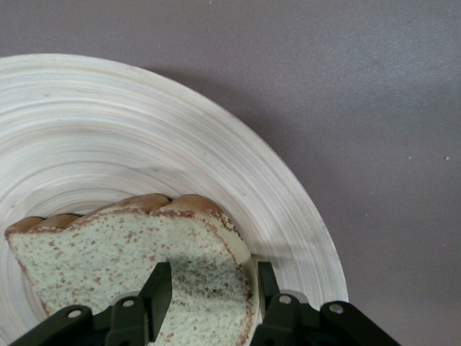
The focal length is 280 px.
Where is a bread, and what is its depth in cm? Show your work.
Pixel: (94, 257)
Edge pixels: (24, 271), (254, 269)
Size in pixels = sqrt((254 - 24)^2 + (271 - 269)^2) = 230 px
True size: about 13.5 cm
Depth = focal length * true size / size in pixels = 280 * 13.5 / 230 = 16.4 cm
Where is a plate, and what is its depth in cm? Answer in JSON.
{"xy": [98, 132], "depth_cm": 14.8}
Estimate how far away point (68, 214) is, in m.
0.173
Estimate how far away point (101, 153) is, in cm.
15.4
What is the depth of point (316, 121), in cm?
16.5
